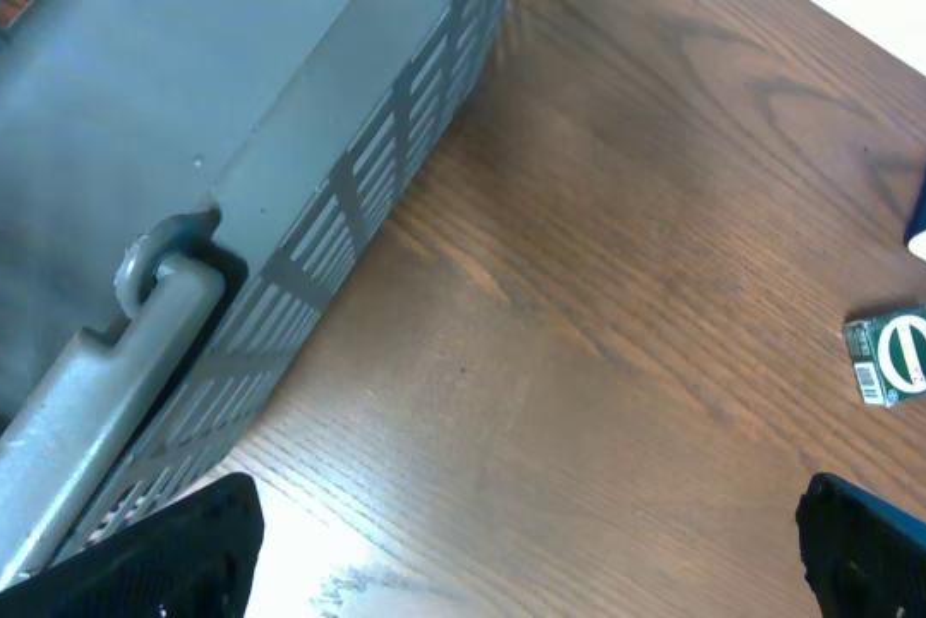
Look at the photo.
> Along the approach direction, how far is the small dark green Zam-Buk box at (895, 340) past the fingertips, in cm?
About 28.5 cm, forward only.
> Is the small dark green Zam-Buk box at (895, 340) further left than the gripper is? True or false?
false
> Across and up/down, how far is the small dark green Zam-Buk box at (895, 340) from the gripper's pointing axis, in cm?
Move the gripper 27.2 cm to the right and 12.7 cm down.
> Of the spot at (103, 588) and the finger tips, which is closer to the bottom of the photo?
The spot at (103, 588) is closer to the bottom edge than the finger tips.
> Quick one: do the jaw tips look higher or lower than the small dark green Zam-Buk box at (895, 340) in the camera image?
In the camera image, the jaw tips appear lower than the small dark green Zam-Buk box at (895, 340).
